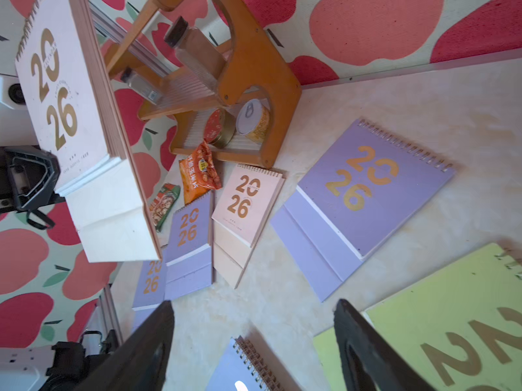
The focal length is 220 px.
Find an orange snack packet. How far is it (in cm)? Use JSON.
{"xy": [199, 174], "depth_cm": 55.6}
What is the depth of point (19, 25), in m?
0.563
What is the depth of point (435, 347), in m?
0.200
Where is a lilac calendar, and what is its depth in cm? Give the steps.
Pixel: (373, 180)
Edge pixels: (317, 161), (389, 236)
Size in pixels = √((389 − 317)² + (236 − 161)²) = 104 px
Actual size ≈ 14.6 cm
Depth = focal length × actual size / size in pixels = 220 × 14.6 / 104 = 30.9 cm
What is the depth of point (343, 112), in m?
0.387
